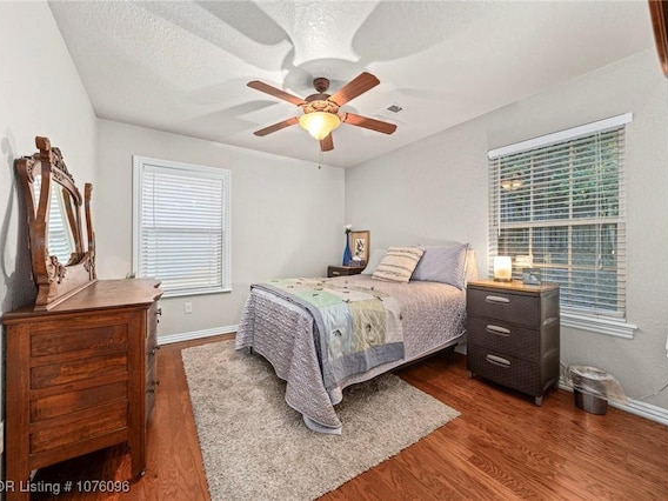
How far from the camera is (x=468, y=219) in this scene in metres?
3.12

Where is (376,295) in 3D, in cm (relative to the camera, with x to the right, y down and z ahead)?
(35, 37, 241)

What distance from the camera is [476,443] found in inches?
68.3

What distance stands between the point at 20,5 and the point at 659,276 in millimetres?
3926

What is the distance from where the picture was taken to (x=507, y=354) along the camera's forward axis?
229 centimetres

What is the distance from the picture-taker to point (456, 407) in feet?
6.89

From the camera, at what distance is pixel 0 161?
1.14 metres

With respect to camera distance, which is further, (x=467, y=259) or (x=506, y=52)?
(x=467, y=259)

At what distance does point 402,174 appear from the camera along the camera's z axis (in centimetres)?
390

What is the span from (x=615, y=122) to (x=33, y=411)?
3801 millimetres

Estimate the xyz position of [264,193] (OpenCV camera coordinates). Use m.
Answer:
(-0.99, -0.80, 4.01)

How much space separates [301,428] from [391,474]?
59 centimetres

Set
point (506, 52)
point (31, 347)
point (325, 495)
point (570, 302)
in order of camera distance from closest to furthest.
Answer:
point (31, 347), point (325, 495), point (506, 52), point (570, 302)

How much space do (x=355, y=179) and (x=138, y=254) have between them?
3.21 metres

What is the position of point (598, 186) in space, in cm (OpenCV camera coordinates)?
(201, -49, 229)

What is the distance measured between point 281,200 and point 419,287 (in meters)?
2.40

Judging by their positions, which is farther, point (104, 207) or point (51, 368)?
point (104, 207)

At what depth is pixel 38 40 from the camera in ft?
4.84

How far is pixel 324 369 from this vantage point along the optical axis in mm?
1842

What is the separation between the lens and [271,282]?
286 centimetres

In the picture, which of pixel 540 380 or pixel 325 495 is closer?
pixel 325 495

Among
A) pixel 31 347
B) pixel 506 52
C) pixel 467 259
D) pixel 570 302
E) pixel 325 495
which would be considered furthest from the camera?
pixel 467 259

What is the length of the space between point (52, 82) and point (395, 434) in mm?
2969
